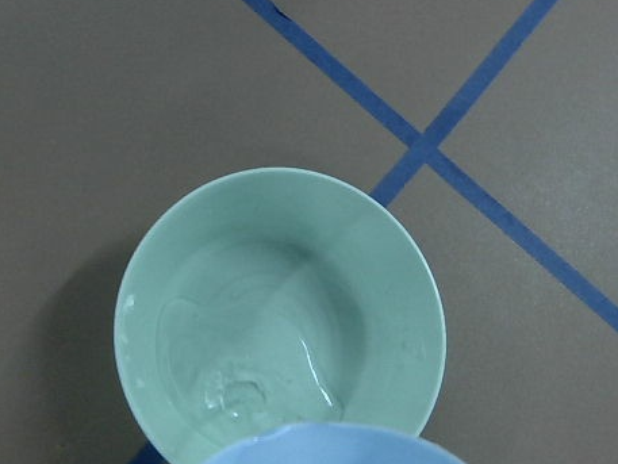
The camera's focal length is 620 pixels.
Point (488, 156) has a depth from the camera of 31.3 centimetres.
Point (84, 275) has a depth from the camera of 25.7 centimetres.
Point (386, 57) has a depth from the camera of 31.5 centimetres.
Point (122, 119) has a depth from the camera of 27.8 centimetres.
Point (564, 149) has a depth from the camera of 32.3 centimetres.
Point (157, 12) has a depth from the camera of 29.5 centimetres.
